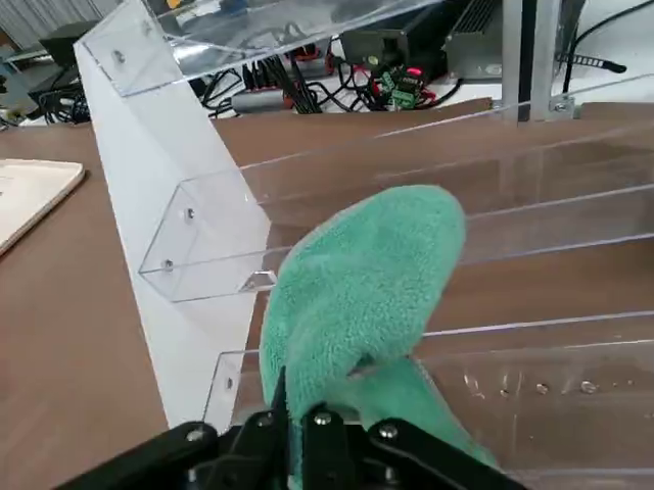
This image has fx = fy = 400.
The distance between the lens and the green cloth located at (369, 280) is 13.7 centimetres.
The z-distance from the camera to the surface at (253, 451) is 9.1 centimetres.
In this image, the depth of the surface at (495, 343) is roughly 25.4 centimetres.
A string stretched from the shelf located at (174, 199) to the surface at (538, 321) would measure 25.0 centimetres.
The camera depth at the surface at (415, 322) is 13.1 centimetres.
Between the surface at (85, 245) and the shelf located at (174, 199), the object deeper in the scene is the surface at (85, 245).
